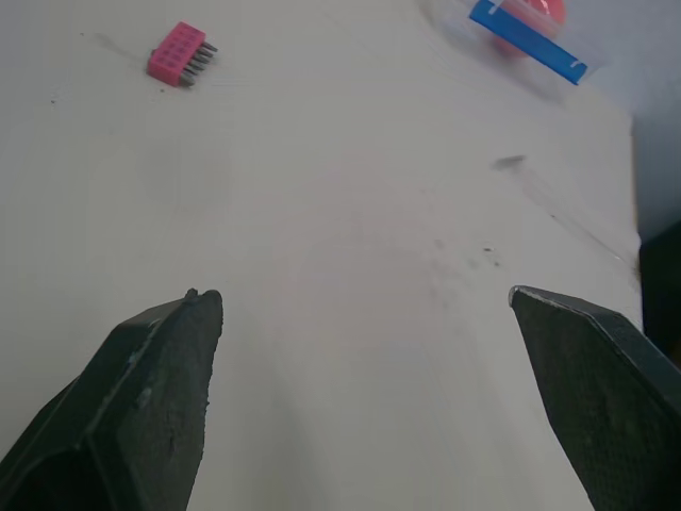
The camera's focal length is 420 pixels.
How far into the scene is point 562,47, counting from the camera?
The depth is 43.5 centimeters.
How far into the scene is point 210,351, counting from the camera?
The depth is 9.2 centimeters.
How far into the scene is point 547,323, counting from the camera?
The depth is 8.4 centimeters.
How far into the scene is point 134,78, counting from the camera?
The depth is 20.5 centimeters.
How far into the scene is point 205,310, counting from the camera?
The depth is 8.9 centimeters.
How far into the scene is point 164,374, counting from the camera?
The depth is 6.6 centimeters.
